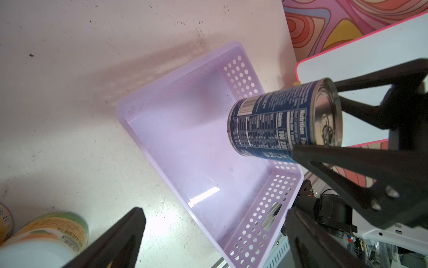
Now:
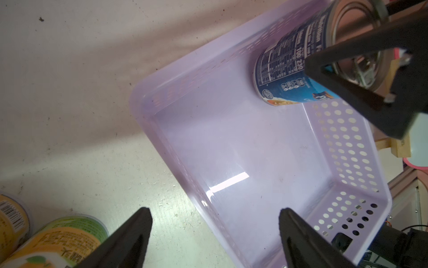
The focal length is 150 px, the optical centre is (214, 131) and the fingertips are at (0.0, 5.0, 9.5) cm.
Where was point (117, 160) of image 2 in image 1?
[96, 162]
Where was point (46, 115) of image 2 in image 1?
[34, 127]
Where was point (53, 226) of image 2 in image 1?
[40, 218]
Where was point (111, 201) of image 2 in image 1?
[91, 197]
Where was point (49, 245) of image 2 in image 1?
[45, 225]
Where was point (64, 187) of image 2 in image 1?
[47, 188]
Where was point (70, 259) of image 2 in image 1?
[64, 232]
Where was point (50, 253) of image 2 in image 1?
[48, 228]
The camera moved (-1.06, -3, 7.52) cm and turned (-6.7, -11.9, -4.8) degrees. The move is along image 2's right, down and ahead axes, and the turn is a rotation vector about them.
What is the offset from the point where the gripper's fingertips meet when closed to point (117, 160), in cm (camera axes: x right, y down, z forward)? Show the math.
In image 1: (96, 162)
Lens distortion: small
With the camera's turn undone = (96, 162) rotated by (6.7, 11.9, 4.8) degrees = (140, 134)
Parallax in y = 134 − 160 = -26 px
Pixels from centre = 134 − 131 = 3 px
Depth = (focal length × move down − pixels from centre × move ahead) / parallax = (150 × (-3) − 3 × 7.52) / (-26) = (-450 − 22.56) / (-26) = -472.56 / (-26) = 18.2 cm
Right of the camera ≈ -11.7 cm
Down from the camera ≈ 3.3 cm
Offset = (right, down, depth) − fingertips = (-11.7, 3.3, 18.2) − (0.0, 5.0, 9.5) = (-11.7, -1.7, 8.7) cm
Would closing now pinch that exact spot? no
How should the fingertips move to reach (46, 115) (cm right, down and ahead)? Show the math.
In image 1: (34, 127)
Lens distortion: small
With the camera's turn undone = (34, 127) rotated by (6.7, 11.9, 4.8) degrees = (95, 100)
Parallax in x = 95 − 46 = 49 px
Pixels from centre = 95 − 214 = -119 px
Depth = (focal length × move right − pixels from centre × move ahead) / parallax = (150 × (-1.06) − (-119) × 7.52) / 49 = (-159 − (-894.88)) / 49 = 735.88 / 49 = 15.0 cm
Right of the camera = (x − centre x) × depth / focal length = (46 − 214) × 15.0 / 150 = -16.8 cm
Down from the camera = (y − centre y) × depth / focal length = (115 − 131) × 15.0 / 150 = -1.6 cm
Offset = (right, down, depth) − fingertips = (-16.8, -1.6, 15.0) − (0.0, 5.0, 9.5) = (-16.8, -6.6, 5.5) cm
Would closing now pinch that exact spot? no
